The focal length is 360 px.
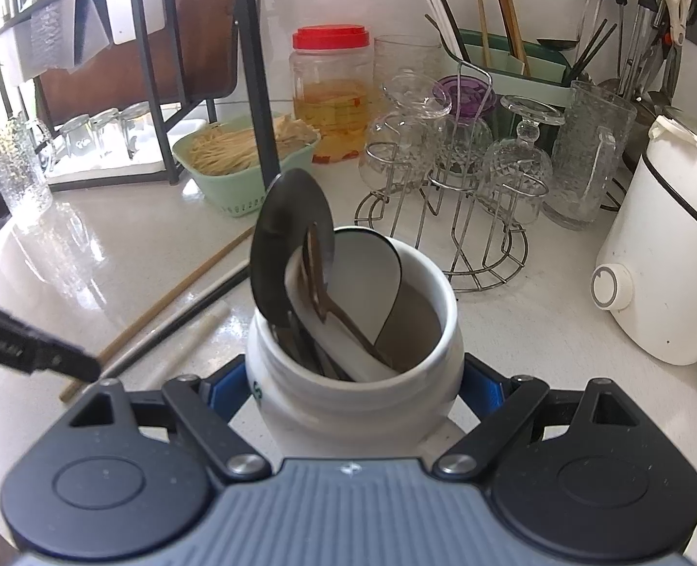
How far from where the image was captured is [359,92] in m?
0.397

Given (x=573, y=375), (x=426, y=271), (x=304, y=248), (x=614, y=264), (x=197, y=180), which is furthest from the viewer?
(x=197, y=180)

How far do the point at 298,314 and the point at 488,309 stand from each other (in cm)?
21.9

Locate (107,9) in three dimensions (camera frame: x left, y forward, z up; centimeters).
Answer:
(27.9, 24.9, 31.1)

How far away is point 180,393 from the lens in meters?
0.078

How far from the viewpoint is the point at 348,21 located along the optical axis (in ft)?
1.272

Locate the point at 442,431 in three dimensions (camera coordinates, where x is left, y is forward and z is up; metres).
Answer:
(-0.029, 0.101, -0.045)

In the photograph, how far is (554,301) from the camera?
0.280m

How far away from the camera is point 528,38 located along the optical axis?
14.31 inches

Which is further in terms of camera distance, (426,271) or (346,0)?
(346,0)

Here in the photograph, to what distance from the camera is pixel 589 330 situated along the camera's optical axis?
0.847 ft

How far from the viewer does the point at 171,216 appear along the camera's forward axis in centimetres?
36.0

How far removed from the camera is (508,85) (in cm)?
32.1

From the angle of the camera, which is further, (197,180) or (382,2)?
(382,2)

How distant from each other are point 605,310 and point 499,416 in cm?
28.7

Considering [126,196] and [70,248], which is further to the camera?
[126,196]

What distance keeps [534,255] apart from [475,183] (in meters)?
0.094

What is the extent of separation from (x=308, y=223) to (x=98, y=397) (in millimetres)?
73

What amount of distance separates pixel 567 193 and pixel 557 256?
65 millimetres

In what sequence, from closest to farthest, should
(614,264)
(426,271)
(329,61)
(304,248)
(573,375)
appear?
(304,248)
(426,271)
(573,375)
(614,264)
(329,61)

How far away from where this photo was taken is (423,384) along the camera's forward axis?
95mm

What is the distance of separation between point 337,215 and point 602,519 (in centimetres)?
34.1

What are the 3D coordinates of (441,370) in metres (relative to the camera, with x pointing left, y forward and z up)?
(-0.027, 0.099, -0.025)
